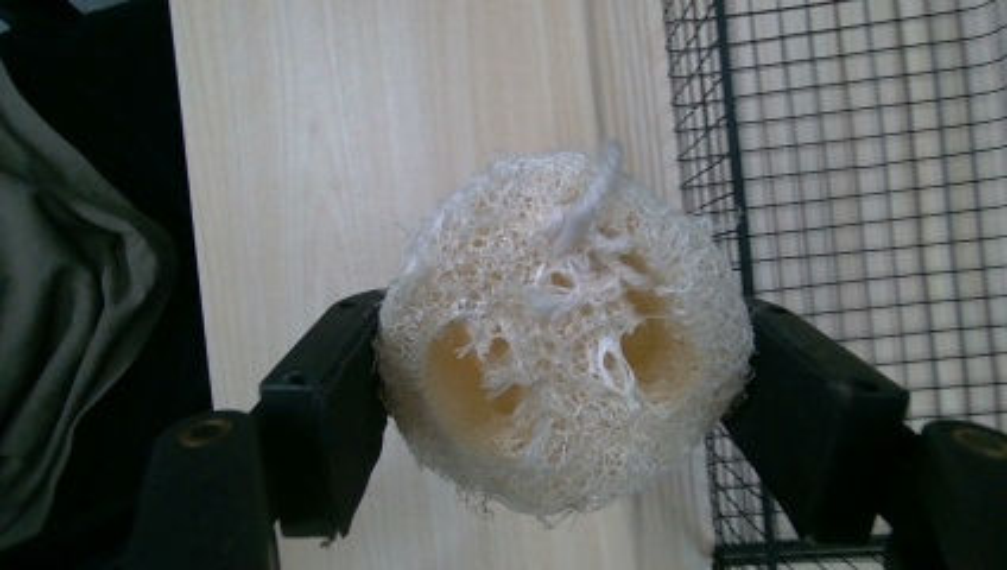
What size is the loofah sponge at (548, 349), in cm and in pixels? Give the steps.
Actual size ≈ 4.9 cm
Opposite edges: (443, 474), (668, 207)
Size in the image = √((668 - 443)² + (474 - 207)²) = 349 px
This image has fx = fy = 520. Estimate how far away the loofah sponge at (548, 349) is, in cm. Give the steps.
Depth = focal length · actual size / size in the image = 520 · 4.9 / 349 = 7.3 cm
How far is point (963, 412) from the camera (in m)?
0.235
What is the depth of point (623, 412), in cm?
7.1
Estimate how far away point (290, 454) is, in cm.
6.7
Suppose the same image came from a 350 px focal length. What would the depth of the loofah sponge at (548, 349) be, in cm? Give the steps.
Depth = focal length · actual size / size in the image = 350 · 4.9 / 349 = 4.9 cm
